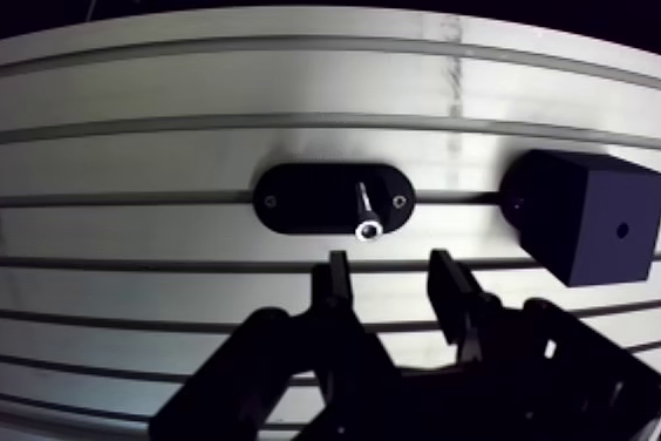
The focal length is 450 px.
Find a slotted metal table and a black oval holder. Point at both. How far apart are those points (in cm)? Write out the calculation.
Slotted metal table: pixel (109, 153), depth ≈ 28.2 cm
Black oval holder: pixel (295, 199), depth ≈ 28.2 cm
Difference in the image plane ≈ 13.2 cm
Depth difference = 28.2 − 28.2 = 0.0 cm
Distance = √(difference in the image plane² + depth difference²) = √(13.2² + 0.0²) = 13.2 cm
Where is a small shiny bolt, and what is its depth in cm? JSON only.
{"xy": [367, 214], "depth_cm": 25.0}
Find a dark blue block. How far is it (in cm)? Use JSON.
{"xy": [590, 217], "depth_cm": 22.9}
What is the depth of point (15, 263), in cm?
31.0
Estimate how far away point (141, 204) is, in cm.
29.6
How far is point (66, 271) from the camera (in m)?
0.31
